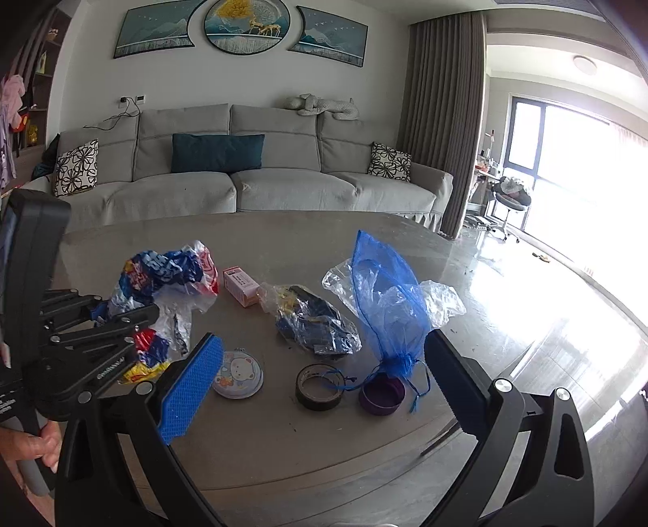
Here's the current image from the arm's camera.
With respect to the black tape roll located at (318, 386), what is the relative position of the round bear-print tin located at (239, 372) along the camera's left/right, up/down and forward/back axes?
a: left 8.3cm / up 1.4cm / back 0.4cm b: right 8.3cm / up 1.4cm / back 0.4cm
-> a
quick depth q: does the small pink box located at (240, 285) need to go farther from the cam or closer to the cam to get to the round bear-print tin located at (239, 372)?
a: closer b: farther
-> a
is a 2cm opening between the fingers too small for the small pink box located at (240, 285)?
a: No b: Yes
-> b
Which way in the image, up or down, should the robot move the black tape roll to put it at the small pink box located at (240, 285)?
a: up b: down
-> a
